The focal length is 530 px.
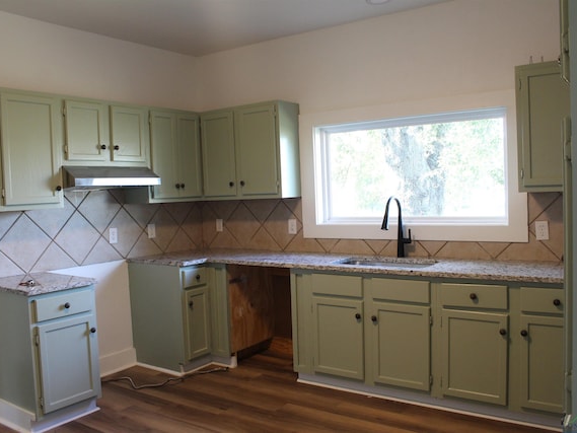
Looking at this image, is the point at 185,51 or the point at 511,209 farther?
the point at 185,51

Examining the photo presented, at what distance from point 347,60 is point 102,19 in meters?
1.74

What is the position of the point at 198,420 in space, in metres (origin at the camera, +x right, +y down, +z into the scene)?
(-0.53, 1.19, 3.10)

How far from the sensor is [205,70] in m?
4.72

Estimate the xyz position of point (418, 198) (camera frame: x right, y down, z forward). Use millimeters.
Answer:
(920, -129, 3785)

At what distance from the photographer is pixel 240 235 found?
458 cm

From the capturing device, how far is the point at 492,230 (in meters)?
3.38

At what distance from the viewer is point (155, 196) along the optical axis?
3.98 meters

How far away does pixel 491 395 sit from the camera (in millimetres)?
2906

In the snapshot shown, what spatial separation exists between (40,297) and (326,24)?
267 cm

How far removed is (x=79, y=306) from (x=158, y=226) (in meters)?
1.31

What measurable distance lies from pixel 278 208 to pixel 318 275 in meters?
1.03

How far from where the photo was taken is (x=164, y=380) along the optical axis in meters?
3.76

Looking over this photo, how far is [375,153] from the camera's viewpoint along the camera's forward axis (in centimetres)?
395

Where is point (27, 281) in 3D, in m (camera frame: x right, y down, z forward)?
(-1.57, 0.39, 3.20)

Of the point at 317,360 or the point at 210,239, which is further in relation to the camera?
the point at 210,239

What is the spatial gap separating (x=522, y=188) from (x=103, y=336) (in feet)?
9.94

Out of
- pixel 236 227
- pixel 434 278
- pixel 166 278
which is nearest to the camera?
pixel 434 278

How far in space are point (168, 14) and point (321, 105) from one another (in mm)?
1269

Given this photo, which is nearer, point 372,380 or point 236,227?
point 372,380

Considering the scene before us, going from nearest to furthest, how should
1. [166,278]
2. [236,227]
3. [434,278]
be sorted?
[434,278], [166,278], [236,227]

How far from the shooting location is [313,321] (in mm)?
3515

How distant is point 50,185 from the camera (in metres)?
3.30
